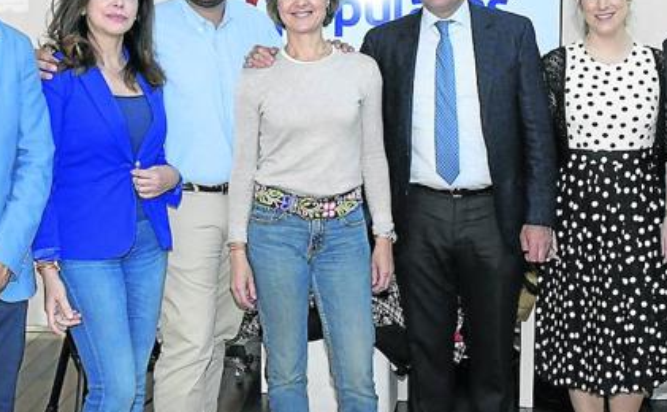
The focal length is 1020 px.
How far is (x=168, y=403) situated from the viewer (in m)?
3.04

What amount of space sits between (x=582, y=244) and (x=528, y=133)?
38 centimetres

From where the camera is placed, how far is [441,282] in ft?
10.3

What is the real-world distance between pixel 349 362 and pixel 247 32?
1.06 metres

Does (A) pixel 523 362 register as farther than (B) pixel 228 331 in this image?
Yes

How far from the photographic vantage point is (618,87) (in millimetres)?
3003

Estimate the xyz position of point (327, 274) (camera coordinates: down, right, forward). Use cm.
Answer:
(19, -2, 288)

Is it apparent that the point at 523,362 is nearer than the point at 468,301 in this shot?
No

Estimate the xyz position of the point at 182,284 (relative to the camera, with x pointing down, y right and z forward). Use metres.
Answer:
(0.23, -0.44, 3.01)

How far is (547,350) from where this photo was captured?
3.23 metres

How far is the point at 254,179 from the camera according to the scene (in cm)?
288

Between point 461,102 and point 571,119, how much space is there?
33 centimetres

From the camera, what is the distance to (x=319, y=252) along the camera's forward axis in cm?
286

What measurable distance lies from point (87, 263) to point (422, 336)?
1147 mm

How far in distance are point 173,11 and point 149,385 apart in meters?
2.16

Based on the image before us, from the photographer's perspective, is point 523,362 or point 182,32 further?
point 523,362

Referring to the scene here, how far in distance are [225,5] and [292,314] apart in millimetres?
996

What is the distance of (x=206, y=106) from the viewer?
2978mm

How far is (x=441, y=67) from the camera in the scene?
3.06m

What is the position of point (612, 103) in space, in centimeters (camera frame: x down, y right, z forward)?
(-30, 82, 299)

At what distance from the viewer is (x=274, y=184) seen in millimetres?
2837
